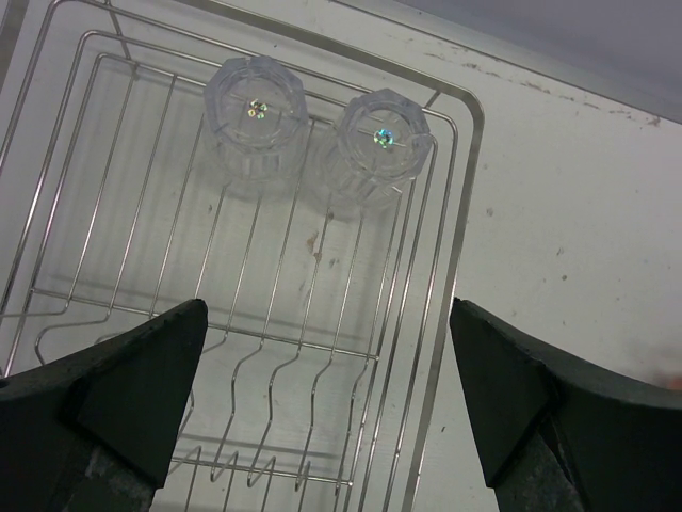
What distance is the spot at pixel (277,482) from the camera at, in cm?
About 36.3 centimeters.

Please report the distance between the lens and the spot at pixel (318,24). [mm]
Around 393 millimeters.

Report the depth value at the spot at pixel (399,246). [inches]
Estimated at 15.7 inches.

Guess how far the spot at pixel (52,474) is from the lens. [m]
0.074 meters.

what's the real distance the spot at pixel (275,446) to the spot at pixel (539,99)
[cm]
I get 43.5 centimeters.

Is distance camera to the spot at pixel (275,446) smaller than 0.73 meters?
Yes

